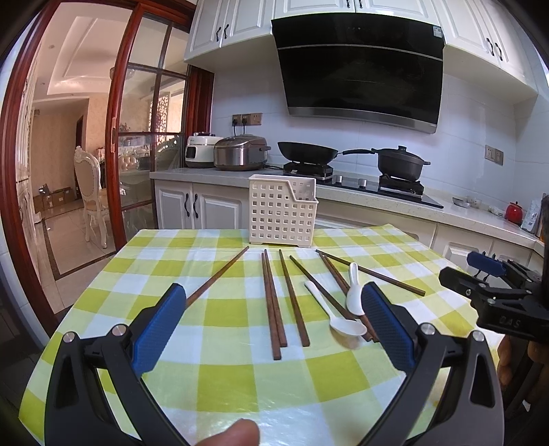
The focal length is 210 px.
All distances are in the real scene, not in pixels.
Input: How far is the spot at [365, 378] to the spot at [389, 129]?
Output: 1.286 meters
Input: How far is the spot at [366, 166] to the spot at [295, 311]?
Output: 1.153 meters
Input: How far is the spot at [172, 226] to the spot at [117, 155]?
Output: 0.598 meters
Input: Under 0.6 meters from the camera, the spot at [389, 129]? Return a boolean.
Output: false
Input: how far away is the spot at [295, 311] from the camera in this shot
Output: 0.268 meters
